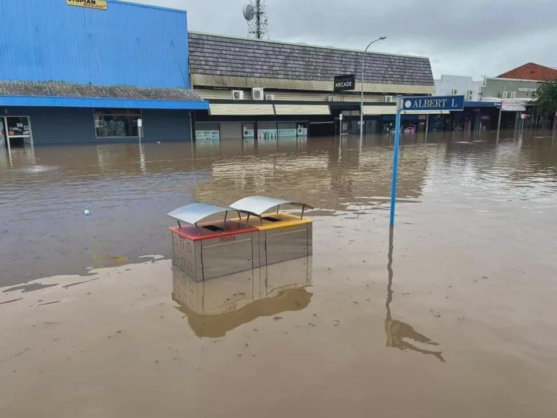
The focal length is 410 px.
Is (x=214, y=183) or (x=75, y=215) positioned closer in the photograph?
(x=75, y=215)

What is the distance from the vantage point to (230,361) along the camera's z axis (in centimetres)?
380

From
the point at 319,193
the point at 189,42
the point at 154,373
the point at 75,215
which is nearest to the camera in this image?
the point at 154,373

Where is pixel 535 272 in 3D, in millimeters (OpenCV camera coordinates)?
(3608, 893, 5816)

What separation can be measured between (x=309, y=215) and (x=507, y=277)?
4416mm

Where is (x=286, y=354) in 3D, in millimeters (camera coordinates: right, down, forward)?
(74, 1374, 3912)

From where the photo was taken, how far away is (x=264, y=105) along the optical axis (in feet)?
120

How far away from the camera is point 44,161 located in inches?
789

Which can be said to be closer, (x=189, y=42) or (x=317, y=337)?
(x=317, y=337)

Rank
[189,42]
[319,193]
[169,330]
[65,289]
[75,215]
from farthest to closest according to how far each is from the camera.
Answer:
[189,42], [319,193], [75,215], [65,289], [169,330]

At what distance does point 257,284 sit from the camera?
18.0 ft

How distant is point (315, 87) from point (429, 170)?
26826 millimetres

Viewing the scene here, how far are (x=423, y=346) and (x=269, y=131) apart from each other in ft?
123

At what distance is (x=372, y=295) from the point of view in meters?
5.12

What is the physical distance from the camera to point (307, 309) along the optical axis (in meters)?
4.84

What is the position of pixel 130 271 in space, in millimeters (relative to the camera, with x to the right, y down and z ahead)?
(-2116, 894, 5930)

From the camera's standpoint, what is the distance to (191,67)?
34875mm

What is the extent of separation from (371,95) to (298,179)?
35768 mm

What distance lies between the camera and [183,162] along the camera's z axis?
19703 mm

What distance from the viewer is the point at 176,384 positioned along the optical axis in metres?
3.47

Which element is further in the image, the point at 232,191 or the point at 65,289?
the point at 232,191

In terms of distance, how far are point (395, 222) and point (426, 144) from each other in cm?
2646

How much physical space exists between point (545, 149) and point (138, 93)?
2885 cm
